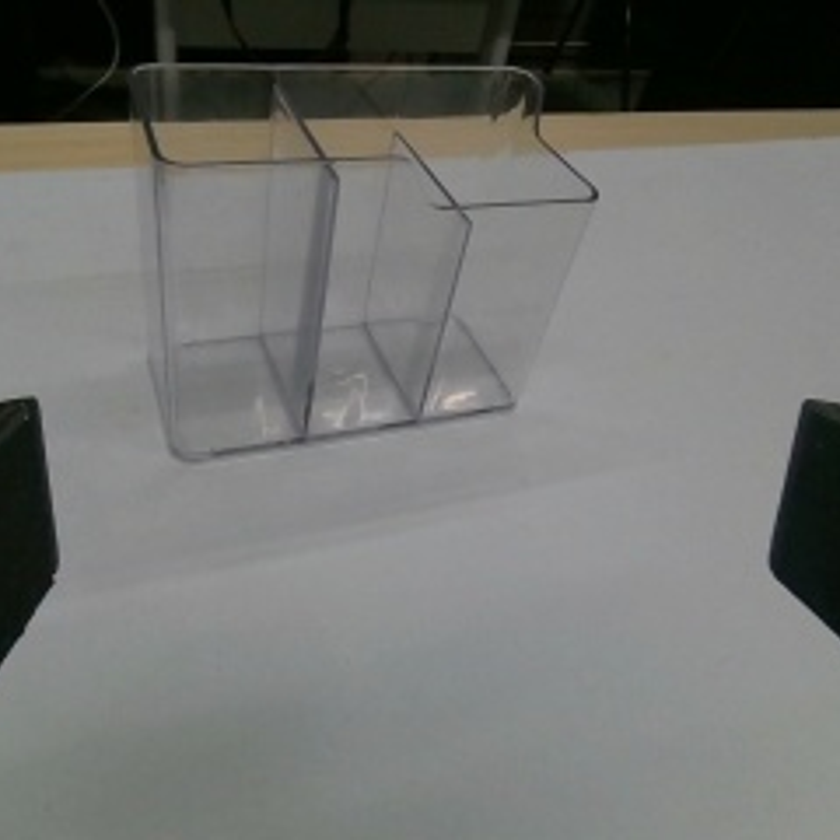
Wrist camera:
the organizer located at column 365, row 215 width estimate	4.9 in
